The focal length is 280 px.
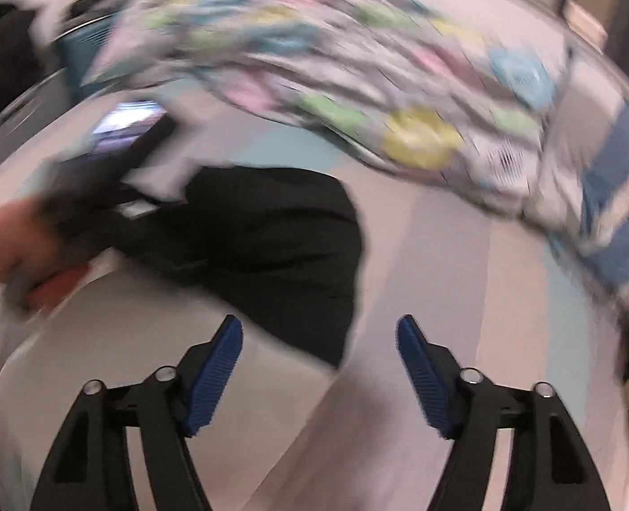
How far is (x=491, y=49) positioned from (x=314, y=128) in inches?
15.24

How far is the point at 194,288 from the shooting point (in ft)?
0.91

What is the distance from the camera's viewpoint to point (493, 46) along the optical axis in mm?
319

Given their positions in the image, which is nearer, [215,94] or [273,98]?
[273,98]

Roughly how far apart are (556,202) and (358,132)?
375 mm

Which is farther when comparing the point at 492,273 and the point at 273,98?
the point at 273,98

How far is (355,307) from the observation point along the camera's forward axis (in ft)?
0.96

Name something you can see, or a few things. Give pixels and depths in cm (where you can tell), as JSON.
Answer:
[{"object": "striped bed", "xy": [449, 272], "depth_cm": 34.6}, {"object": "black garment", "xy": [271, 245]}]

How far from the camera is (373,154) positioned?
0.42m

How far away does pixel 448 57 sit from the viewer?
33.5cm

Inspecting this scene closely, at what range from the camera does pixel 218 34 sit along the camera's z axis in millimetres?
403

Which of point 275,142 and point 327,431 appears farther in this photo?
point 275,142

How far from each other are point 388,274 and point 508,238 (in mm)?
270

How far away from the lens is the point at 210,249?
0.702 feet

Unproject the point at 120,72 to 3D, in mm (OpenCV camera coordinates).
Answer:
(-541, -499, 488)

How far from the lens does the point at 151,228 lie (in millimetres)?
154

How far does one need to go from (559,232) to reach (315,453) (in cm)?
55.0

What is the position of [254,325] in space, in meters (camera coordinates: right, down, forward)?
(-0.060, 0.070, 0.265)
